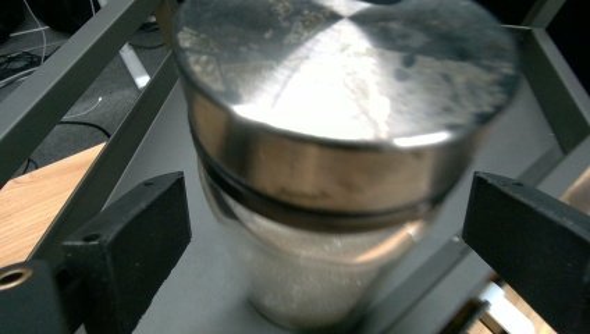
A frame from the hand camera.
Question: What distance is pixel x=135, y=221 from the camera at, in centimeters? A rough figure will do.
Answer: Approximately 7cm

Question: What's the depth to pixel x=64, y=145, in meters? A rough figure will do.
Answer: Approximately 1.36m

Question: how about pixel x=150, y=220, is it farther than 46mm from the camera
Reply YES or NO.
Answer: YES

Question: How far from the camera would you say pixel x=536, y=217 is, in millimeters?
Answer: Approximately 69mm

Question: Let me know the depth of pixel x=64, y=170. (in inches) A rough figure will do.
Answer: Approximately 15in

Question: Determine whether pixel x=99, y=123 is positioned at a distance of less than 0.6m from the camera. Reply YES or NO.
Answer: NO

